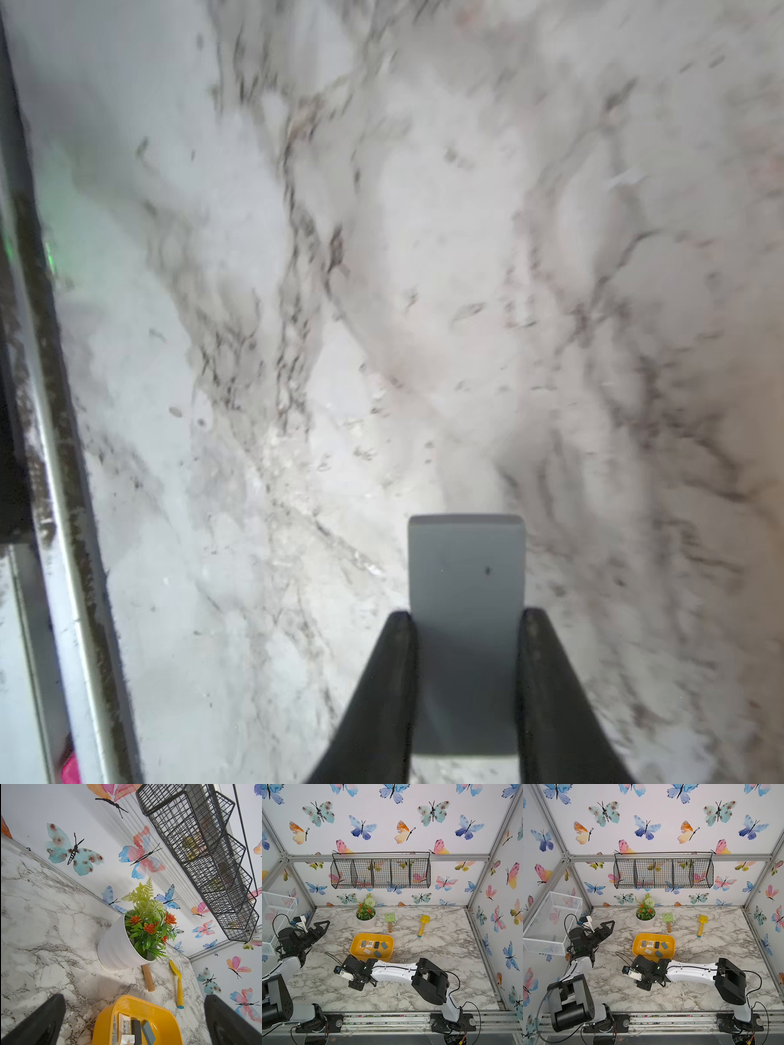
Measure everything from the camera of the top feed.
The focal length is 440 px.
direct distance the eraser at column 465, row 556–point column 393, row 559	7 cm
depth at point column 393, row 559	16 cm
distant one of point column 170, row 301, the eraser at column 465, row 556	point column 170, row 301
